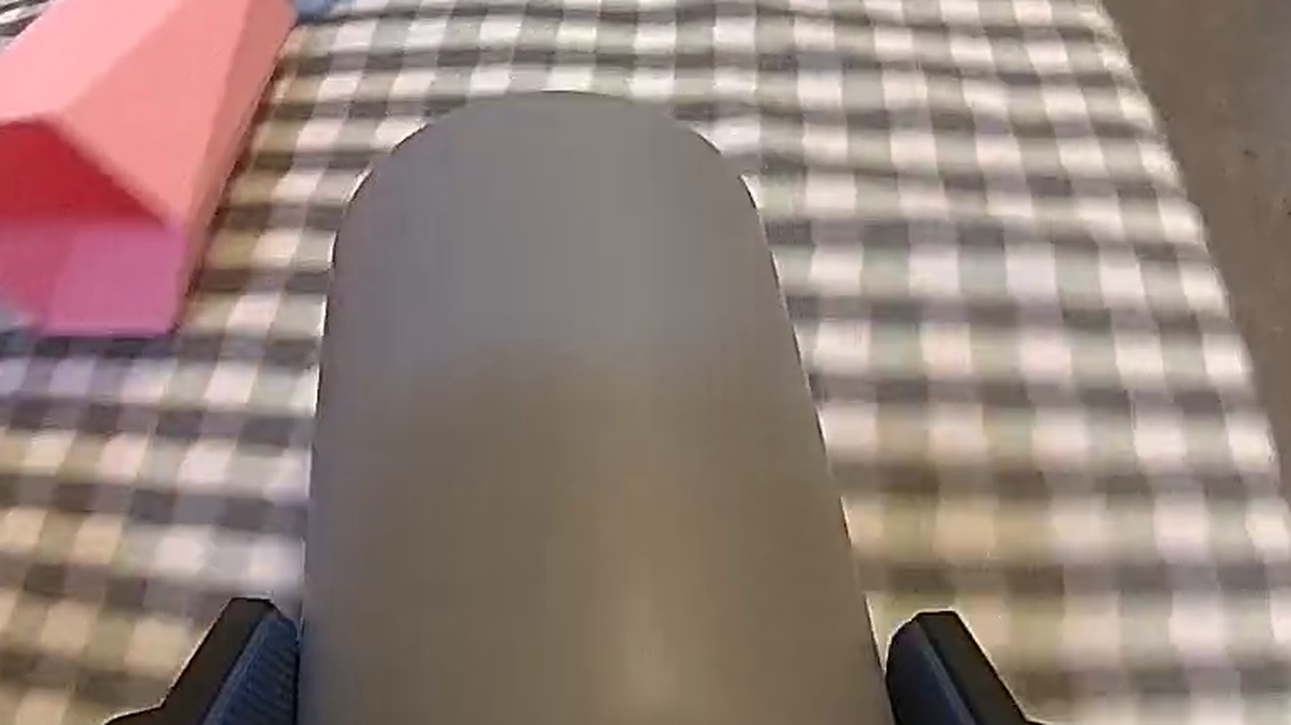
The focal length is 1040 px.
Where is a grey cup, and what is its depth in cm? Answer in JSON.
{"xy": [578, 464], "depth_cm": 10.3}
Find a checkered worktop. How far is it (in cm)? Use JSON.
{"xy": [932, 27], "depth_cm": 24.7}
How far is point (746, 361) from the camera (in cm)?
11.8
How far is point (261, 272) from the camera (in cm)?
22.0
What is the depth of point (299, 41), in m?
0.271
